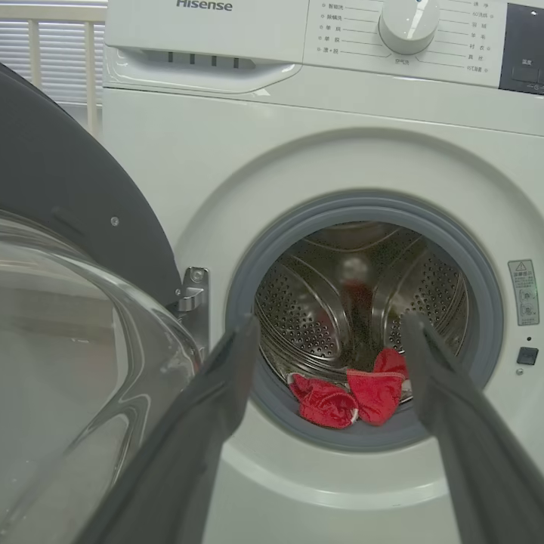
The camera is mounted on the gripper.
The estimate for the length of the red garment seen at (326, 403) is 3.7 inches.
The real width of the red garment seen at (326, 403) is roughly 2.3 inches.
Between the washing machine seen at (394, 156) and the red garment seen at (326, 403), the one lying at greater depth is the red garment.
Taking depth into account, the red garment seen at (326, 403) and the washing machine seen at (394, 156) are 13.4 inches apart.
